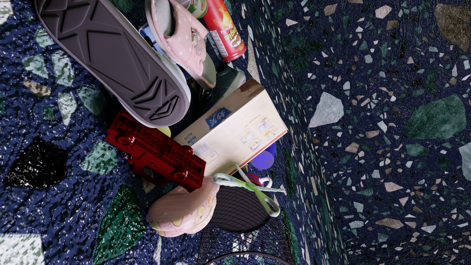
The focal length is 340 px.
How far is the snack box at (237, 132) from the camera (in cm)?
71.8
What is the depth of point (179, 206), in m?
0.554
